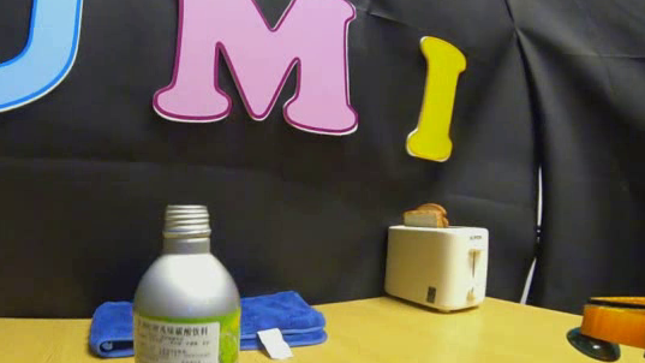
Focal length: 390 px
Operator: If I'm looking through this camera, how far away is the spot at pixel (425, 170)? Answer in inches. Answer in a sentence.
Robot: The depth of the spot at pixel (425, 170) is 32.6in.
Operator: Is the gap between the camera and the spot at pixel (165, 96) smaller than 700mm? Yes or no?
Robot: Yes.
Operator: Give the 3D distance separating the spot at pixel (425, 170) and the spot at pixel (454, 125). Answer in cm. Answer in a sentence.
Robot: The actual distance between the spot at pixel (425, 170) and the spot at pixel (454, 125) is close to 16.2cm.
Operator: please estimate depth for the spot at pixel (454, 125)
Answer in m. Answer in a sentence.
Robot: The camera is separated from the spot at pixel (454, 125) by 0.879m.
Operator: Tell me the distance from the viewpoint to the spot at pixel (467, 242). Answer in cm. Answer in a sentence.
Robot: Along the camera's viewing axis, the spot at pixel (467, 242) is 73.2cm out.
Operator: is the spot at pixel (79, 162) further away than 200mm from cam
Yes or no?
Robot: Yes.
